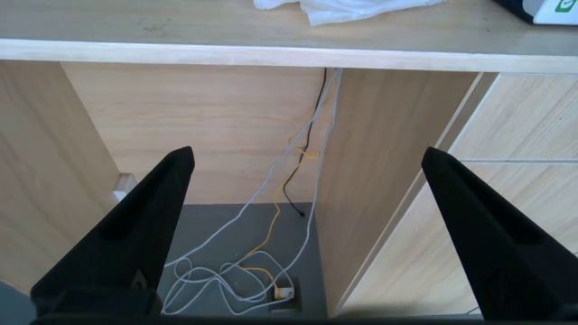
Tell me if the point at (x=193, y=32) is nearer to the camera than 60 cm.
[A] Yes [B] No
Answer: [A] Yes
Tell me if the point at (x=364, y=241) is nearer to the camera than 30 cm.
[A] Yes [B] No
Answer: [B] No
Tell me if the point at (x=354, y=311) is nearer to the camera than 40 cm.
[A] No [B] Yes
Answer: [A] No
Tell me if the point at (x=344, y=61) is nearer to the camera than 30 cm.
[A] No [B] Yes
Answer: [B] Yes
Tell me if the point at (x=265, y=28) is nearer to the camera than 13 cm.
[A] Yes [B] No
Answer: [B] No
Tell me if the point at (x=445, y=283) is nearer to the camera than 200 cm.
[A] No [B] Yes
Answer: [B] Yes
